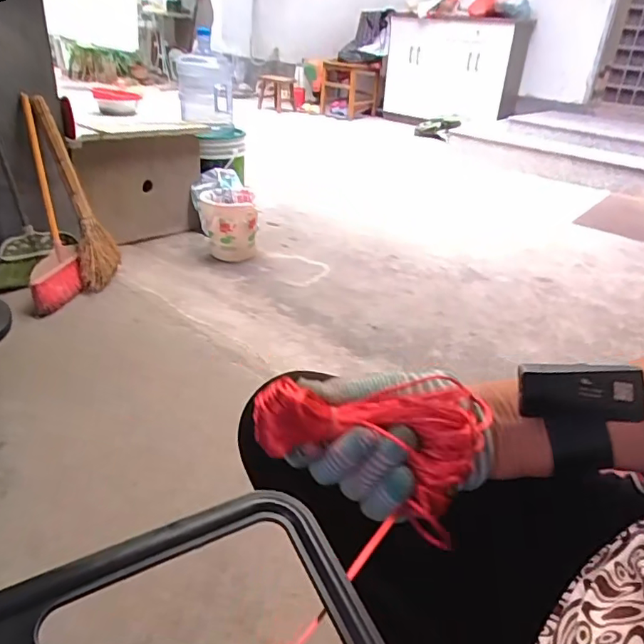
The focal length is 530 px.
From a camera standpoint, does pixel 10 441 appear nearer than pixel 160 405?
Yes

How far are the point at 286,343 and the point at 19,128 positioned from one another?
1.087m

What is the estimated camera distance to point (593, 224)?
253.7 centimetres

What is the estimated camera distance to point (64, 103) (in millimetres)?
1688

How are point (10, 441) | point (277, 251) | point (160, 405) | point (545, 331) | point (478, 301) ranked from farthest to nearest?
point (277, 251) → point (478, 301) → point (545, 331) → point (160, 405) → point (10, 441)

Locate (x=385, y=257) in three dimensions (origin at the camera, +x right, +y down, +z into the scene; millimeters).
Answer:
(259, -264, 2160)

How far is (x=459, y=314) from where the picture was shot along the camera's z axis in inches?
69.73

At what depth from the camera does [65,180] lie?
1.742 m

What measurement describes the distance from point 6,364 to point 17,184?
2.354 ft

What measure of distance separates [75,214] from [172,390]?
0.818 meters

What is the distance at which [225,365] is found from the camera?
140.3 centimetres

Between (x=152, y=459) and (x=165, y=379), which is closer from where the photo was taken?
(x=152, y=459)

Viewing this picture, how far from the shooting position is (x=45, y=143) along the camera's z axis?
1.702 m

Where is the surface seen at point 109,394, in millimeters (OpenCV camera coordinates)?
(-501, 171, 1243)

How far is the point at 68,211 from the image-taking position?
5.692 feet

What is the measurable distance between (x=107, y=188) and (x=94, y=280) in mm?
473

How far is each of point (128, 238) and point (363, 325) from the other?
43.98 inches

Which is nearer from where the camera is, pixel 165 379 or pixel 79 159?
pixel 165 379

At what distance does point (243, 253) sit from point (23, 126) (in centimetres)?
83.4

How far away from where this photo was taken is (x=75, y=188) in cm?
176.1

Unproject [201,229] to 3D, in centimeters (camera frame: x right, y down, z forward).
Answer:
(-55.5, -42.4, 242.4)

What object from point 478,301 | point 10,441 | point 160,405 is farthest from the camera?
point 478,301

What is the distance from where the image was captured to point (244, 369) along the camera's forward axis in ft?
4.601
